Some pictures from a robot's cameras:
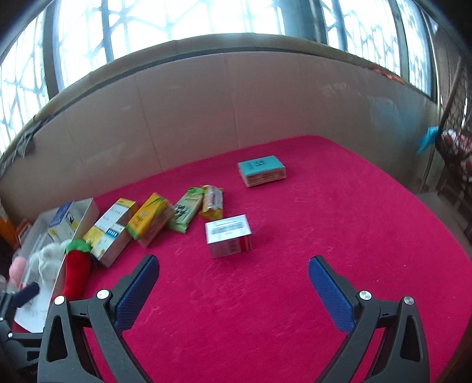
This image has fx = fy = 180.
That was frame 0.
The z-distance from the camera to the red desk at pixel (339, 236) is 20.8 centimeters.
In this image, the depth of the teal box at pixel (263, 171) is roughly 30.1 centimeters.
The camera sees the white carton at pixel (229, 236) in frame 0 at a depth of 20.0 centimeters.
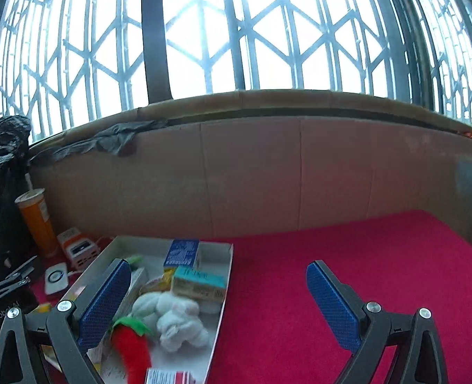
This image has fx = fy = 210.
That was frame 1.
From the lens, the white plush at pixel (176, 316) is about 21.6 centimeters away.
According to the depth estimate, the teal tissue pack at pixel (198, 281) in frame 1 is 26.2 centimeters from the camera.
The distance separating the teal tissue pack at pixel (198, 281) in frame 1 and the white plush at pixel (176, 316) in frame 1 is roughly 5.8 centimeters.
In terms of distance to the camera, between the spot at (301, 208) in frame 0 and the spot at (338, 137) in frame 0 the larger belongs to the spot at (338, 137) in frame 0.
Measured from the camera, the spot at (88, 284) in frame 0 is 19.2 centimeters away.
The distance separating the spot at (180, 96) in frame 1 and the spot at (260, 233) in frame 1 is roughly 45.0 centimeters.
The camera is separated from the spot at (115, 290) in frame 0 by 6.6 centimeters.
